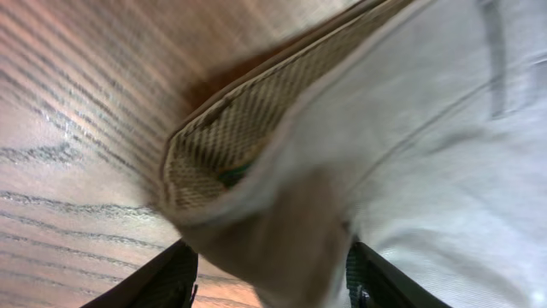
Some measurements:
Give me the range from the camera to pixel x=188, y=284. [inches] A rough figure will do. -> Approximately 3 inches
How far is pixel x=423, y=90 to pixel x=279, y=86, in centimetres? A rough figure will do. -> Approximately 5 centimetres
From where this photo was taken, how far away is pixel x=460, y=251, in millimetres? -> Approximately 130 millimetres
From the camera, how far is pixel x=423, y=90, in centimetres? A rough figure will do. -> Approximately 9 centimetres
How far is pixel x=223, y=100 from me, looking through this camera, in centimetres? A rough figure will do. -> Approximately 8 centimetres
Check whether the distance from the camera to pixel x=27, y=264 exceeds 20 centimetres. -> Nope
